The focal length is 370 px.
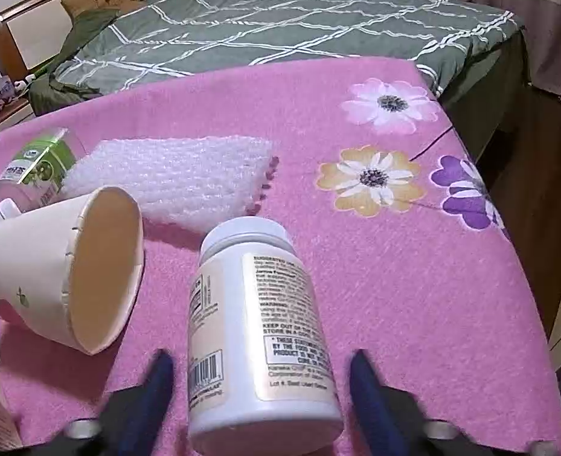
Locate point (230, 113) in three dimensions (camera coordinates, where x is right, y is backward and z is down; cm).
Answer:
(-3.8, -28.4, -9.2)

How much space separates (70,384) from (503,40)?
1.606 metres

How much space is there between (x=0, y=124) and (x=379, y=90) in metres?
1.902

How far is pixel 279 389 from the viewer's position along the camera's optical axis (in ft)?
0.293

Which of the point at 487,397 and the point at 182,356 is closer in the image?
the point at 487,397

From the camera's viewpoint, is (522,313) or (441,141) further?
(441,141)

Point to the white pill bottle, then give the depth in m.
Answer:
(258, 336), 0.101 m

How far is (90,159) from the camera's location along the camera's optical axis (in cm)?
24.7

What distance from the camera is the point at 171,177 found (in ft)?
0.714

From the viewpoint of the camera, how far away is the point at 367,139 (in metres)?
0.242

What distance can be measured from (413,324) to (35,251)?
16.4 centimetres

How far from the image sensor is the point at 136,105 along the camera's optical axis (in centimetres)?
31.7

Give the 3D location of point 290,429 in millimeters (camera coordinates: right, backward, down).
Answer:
(3, -89, 53)

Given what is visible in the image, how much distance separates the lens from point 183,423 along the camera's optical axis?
0.125m

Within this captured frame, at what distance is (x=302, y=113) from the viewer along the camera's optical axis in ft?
0.888

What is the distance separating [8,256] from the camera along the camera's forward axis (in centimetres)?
13.5

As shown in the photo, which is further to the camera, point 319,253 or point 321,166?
point 321,166

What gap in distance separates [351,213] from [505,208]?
1441mm
